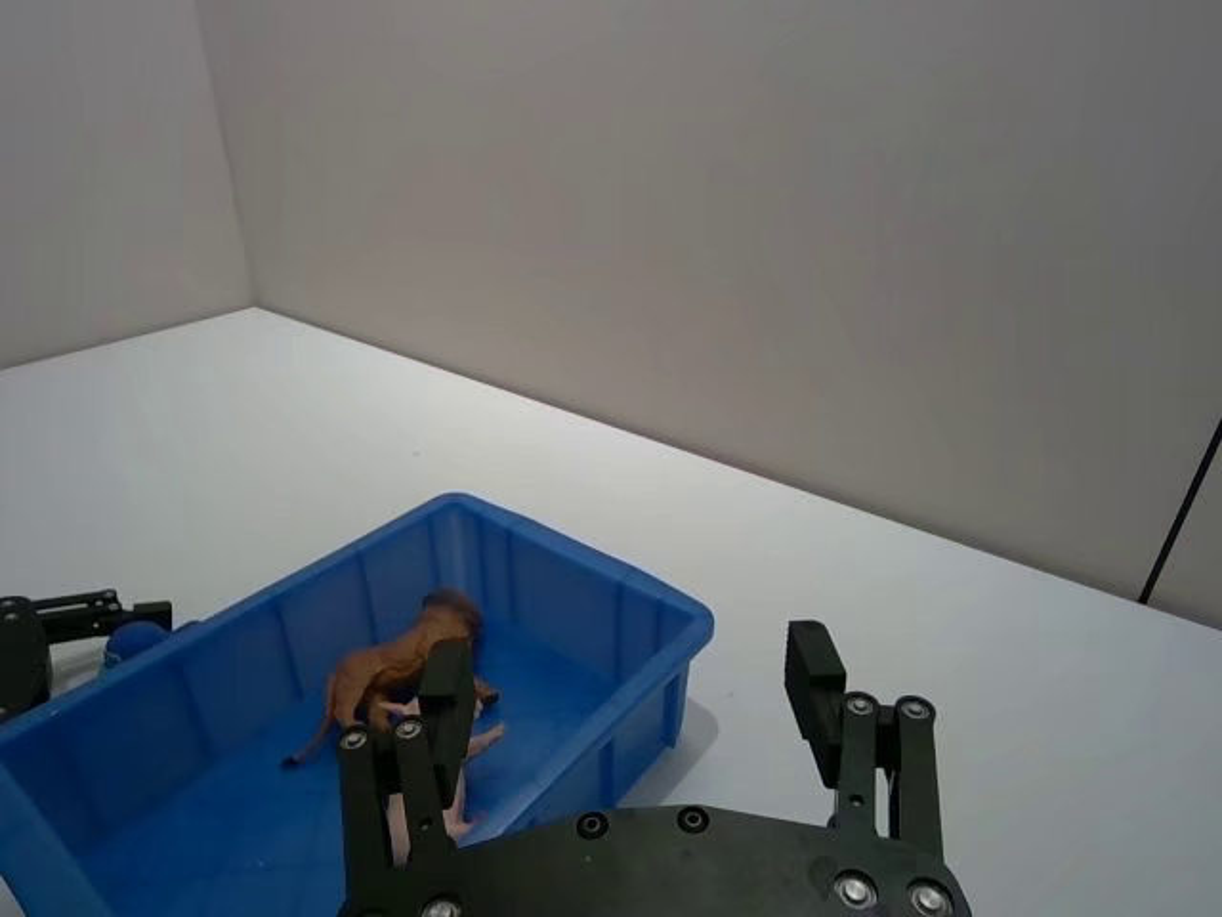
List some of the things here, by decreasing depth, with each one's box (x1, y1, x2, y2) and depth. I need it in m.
- blue ball: [103, 621, 170, 669], 0.363 m
- brown lion figurine: [283, 588, 498, 768], 0.362 m
- blue plastic bin: [0, 495, 712, 917], 0.328 m

